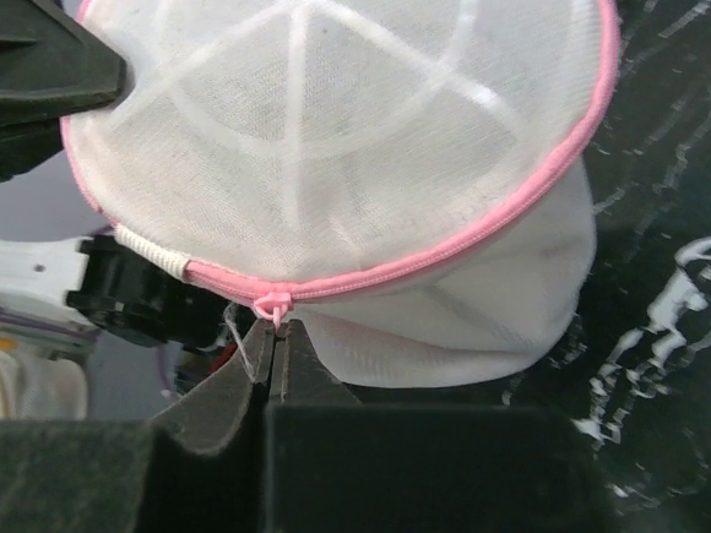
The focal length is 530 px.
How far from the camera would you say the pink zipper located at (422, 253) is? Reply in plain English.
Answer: Close to 12.7 centimeters.
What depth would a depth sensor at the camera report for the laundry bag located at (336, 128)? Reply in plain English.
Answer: Around 13.2 centimeters.
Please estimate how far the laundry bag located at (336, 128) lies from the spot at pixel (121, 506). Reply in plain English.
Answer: They're about 11.3 centimeters apart.
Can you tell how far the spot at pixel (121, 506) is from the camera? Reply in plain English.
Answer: 3.0 centimeters from the camera.
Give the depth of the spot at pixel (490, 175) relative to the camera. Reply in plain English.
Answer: I'd estimate 12.7 centimeters.
